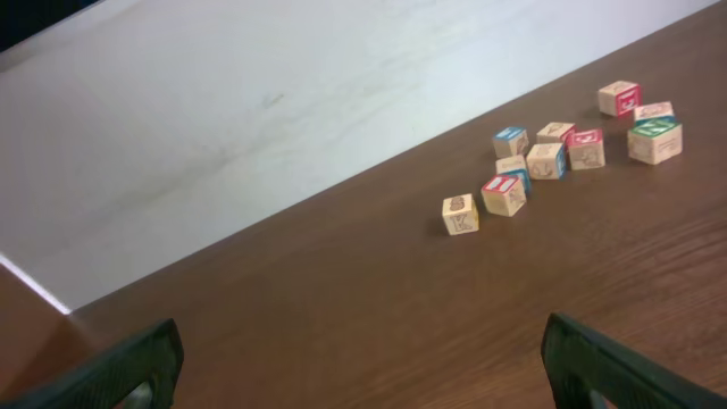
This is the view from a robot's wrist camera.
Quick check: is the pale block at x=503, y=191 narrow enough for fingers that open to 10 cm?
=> yep
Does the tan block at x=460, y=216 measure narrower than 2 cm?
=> nope
